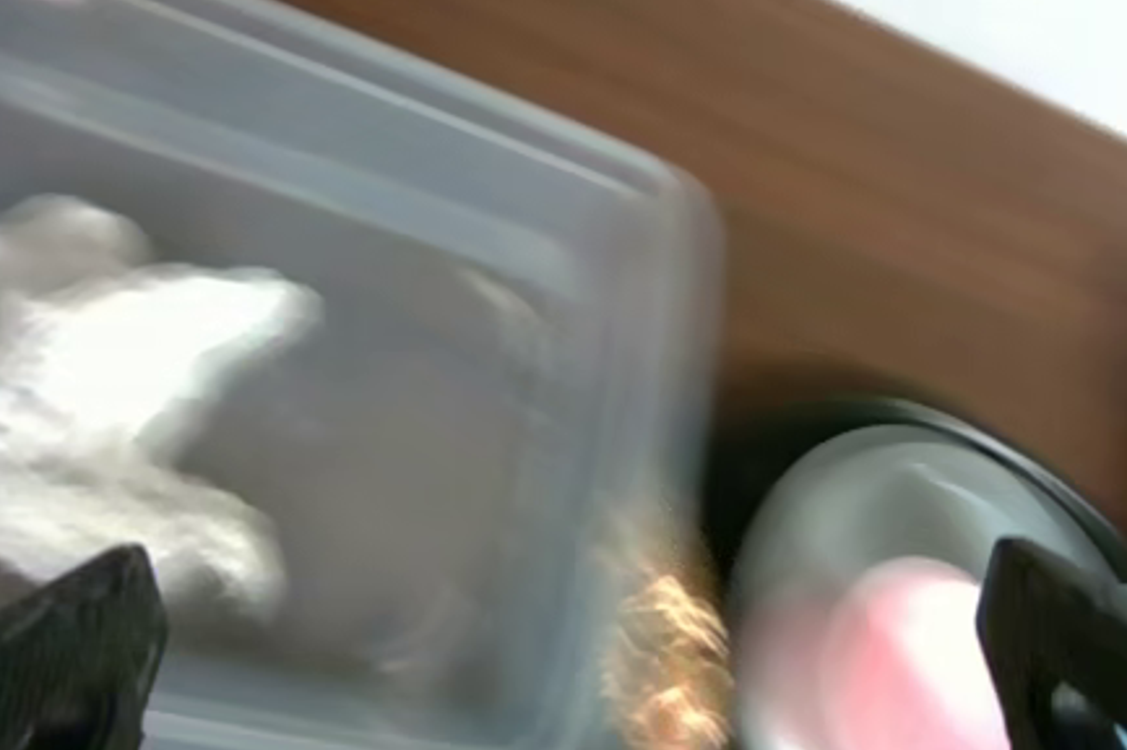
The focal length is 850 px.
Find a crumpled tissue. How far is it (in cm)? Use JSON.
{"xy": [53, 402], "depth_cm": 24.3}
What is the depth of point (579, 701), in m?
0.290
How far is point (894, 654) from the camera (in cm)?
26.6
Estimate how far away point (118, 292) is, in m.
0.264
